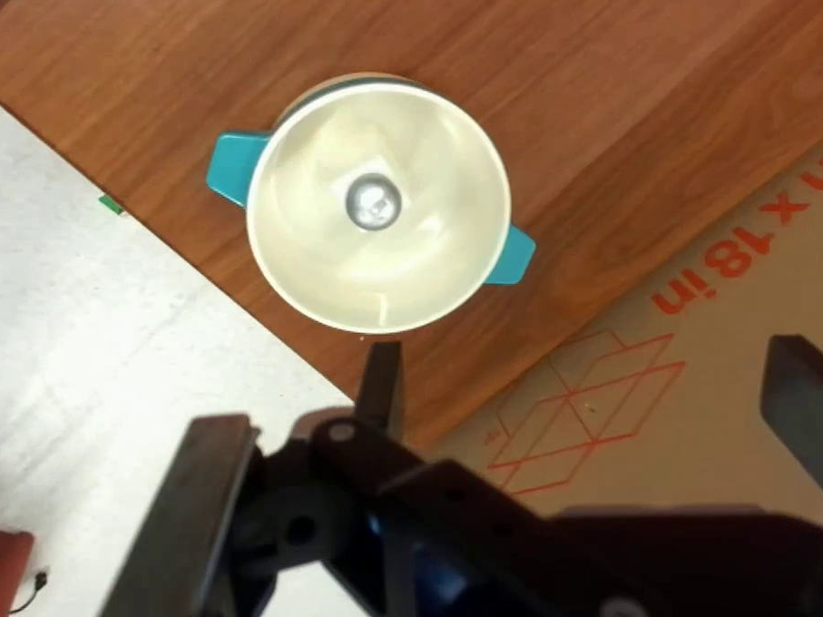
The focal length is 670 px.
Verify: width of the likely cellar at (375, 200) > 0.01 m? Return a boolean. Answer: true
please estimate depth for the worktop at (703, 54)
I need it in m. Leave out the unit. Answer: 0.382
Work out whether the likely cellar at (375, 200) or the bowl at (312, 273) is the more distant one. Answer: bowl
